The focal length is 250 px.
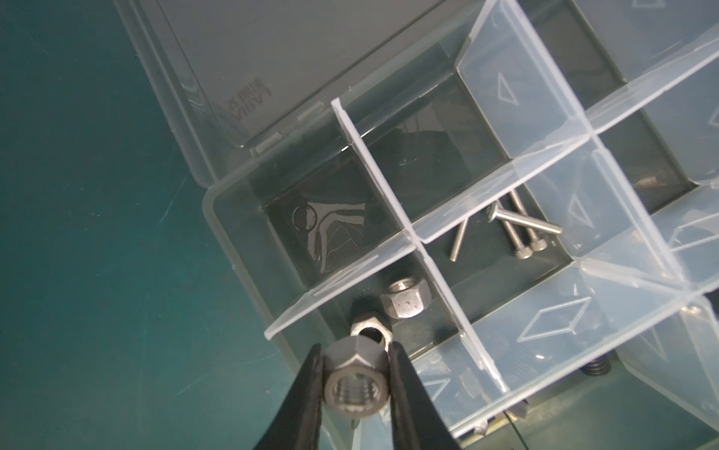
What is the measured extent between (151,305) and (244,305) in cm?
6.6

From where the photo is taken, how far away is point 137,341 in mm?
171

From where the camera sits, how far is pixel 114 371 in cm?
17.3

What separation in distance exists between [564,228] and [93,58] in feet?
1.021

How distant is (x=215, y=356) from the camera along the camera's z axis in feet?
0.544

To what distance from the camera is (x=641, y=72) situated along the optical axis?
0.131 m

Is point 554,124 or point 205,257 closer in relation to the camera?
point 554,124

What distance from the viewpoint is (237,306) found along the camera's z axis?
0.538ft

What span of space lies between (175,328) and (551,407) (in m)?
0.235

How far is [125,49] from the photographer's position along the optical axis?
0.169 m

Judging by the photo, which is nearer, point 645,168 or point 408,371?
point 408,371

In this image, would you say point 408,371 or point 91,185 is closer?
point 408,371

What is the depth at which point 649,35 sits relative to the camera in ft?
0.394

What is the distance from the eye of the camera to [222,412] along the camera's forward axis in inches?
6.53

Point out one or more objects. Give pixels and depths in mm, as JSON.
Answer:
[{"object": "silver nut", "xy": [356, 385], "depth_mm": 90}]

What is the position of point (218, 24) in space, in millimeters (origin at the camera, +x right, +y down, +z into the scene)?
(-86, -114, 159)

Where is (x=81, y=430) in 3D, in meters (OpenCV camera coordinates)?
(-0.191, 0.139, 0.176)

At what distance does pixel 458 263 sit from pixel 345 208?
7.3 cm
